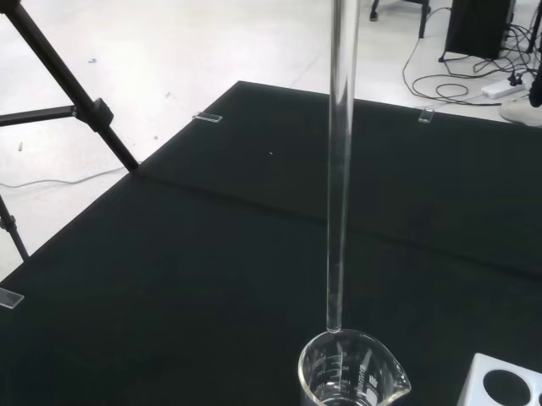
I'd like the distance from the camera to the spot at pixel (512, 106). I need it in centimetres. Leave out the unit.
248.8
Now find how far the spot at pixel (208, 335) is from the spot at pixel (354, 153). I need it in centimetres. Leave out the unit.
36.8
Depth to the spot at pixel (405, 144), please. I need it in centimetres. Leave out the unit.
76.1
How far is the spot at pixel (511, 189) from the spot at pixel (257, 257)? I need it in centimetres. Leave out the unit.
34.2
